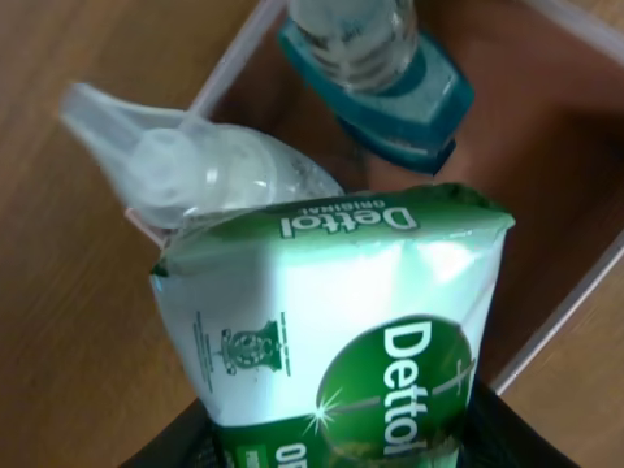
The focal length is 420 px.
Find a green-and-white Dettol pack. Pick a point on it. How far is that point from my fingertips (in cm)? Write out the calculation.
Where the fingertips would meet: pixel (346, 384), depth ≈ 9.5 cm
Green-and-white Dettol pack: pixel (325, 293), depth ≈ 5.7 cm
Forward = object depth - fingertip depth = 5.7 - 9.5 = -3.8 cm
Right of the fingertips ≈ -0.2 cm
Down from the fingertips ≈ -2.6 cm
Straight-line distance = sqrt(forward^2 + right^2 + down^2) = sqrt((-3.8)^2 + (-0.2)^2 + (-2.6)^2) = 4.6 cm
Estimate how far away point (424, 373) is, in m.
0.065
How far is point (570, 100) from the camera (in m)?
0.238
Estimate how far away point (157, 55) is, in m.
0.309
